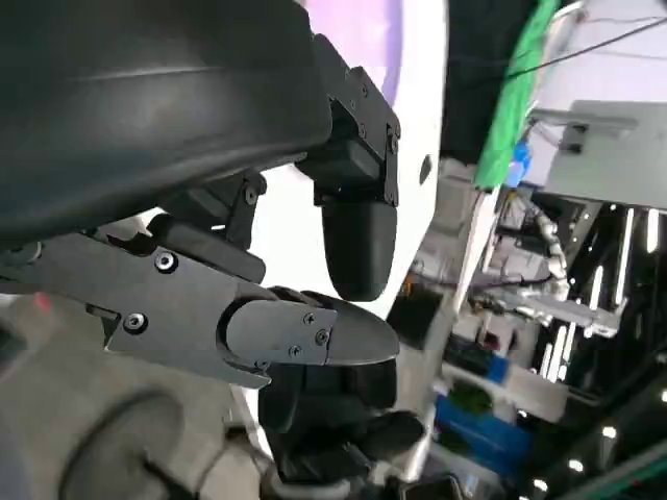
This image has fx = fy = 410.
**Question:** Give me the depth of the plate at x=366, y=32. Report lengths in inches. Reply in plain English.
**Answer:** The depth of the plate at x=366, y=32 is 14.8 inches.

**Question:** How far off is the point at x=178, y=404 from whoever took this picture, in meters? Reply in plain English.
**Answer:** The camera is separated from the point at x=178, y=404 by 1.275 meters.

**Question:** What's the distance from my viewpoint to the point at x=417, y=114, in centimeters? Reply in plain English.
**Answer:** The camera sees the point at x=417, y=114 at a depth of 58.3 centimeters.

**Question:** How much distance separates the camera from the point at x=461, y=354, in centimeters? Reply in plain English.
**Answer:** The point at x=461, y=354 appears at a camera distance of 478.5 centimeters.

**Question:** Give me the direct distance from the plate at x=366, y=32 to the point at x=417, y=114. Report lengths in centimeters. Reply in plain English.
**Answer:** The straight-line distance between the plate at x=366, y=32 and the point at x=417, y=114 is 22.5 centimeters.

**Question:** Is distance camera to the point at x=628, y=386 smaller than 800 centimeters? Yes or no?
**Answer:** yes

